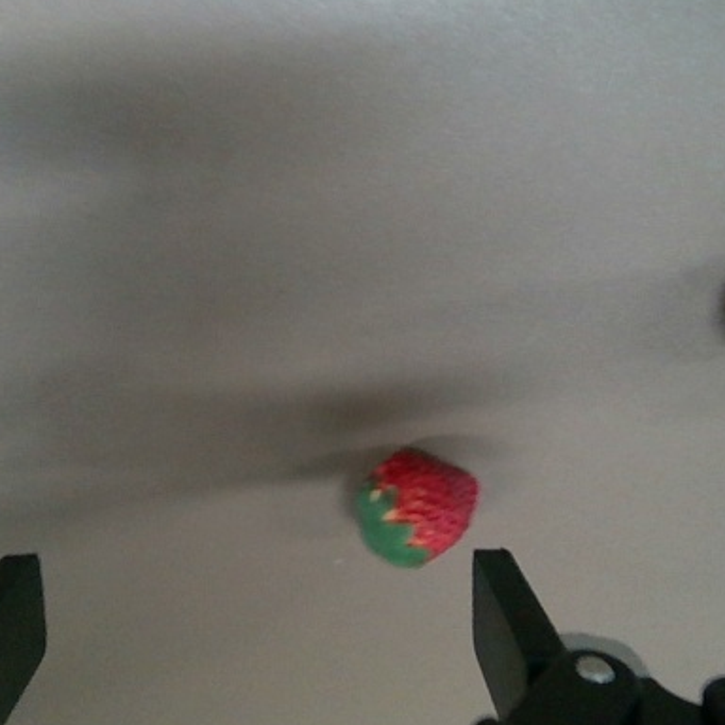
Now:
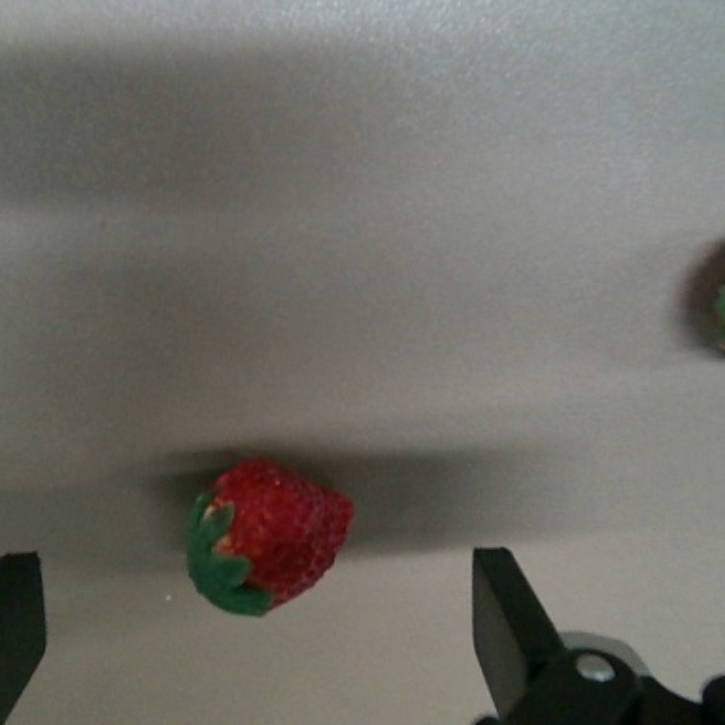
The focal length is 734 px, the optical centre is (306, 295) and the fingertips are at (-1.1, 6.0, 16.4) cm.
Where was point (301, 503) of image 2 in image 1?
[443, 483]
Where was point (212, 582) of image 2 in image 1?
[382, 545]
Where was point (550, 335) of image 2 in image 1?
[621, 341]
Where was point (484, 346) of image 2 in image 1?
[569, 354]
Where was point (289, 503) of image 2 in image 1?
[435, 484]
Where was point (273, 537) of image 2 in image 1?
[427, 509]
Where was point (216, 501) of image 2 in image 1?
[380, 485]
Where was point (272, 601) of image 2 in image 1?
[428, 556]
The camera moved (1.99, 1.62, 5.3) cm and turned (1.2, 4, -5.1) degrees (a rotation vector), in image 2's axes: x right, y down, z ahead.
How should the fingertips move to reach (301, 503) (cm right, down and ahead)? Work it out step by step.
Match in image 1: (443, 483)
Lens distortion: small
With the camera's turn undone = (443, 483) rotated by (-1.2, -4, 5.1) degrees = (373, 507)
Shift in x = 373 − 301 = 72 px
Pixels from centre = 373 − 306 = 67 px
Depth = (focal length × move right − pixels from centre × move ahead) ÷ shift = (734 × 1.99 − 67 × 5.3) ÷ 72 = (1460.66 − 355.1) ÷ 72 = 1105.56 ÷ 72 = 15.4 cm
Right of the camera = (x − centre x) × depth ÷ focal length = (301 − 306) × 15.4 ÷ 734 = -0.1 cm
Down from the camera = (y − centre y) × depth ÷ focal length = (503 − 295) × 15.4 ÷ 734 = 4.4 cm
From the fingertips = (right, down, depth) − fingertips = (-0.1, 4.4, 15.4) − (-1.1, 6.0, 16.4) = (1.0, -1.6, -1.0) cm
Between the fingers? maybe
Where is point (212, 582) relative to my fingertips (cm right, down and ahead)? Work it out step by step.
Match in image 1: (382, 545)
Lens distortion: small
With the camera's turn undone = (382, 545) rotated by (-1.2, -4, 5.1) degrees = (308, 565)
Shift in x = 308 − 212 = 96 px
Pixels from centre = 308 − 306 = 2 px
Depth = (focal length × move right − pixels from centre × move ahead) ÷ shift = (734 × 1.99 − 2 × 5.3) ÷ 96 = (1460.66 − 10.6) ÷ 96 = 1450.06 ÷ 96 = 15.1 cm
Right of the camera = (x − centre x) × depth ÷ focal length = (212 − 306) × 15.1 ÷ 734 = -1.9 cm
Down from the camera = (y − centre y) × depth ÷ focal length = (582 − 295) × 15.1 ÷ 734 = 5.9 cm
From the fingertips = (right, down, depth) − fingertips = (-1.9, 5.9, 15.1) − (-1.1, 6.0, 16.4) = (-0.8, -0.1, -1.3) cm
Between the fingers? yes
